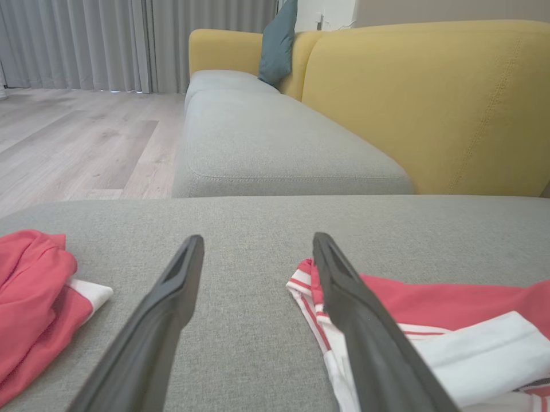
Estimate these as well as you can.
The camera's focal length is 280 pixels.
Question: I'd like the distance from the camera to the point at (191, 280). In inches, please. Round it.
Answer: 3 in

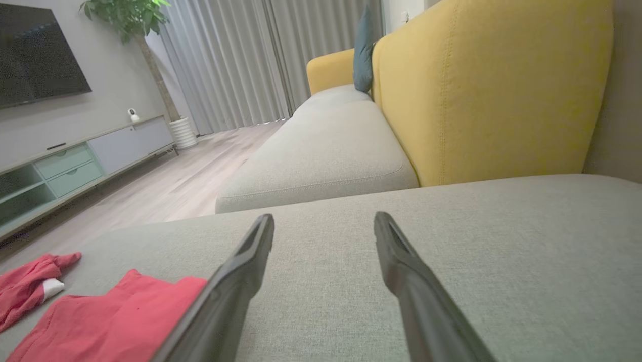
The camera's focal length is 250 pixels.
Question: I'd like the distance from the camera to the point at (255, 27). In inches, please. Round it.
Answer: 136 in

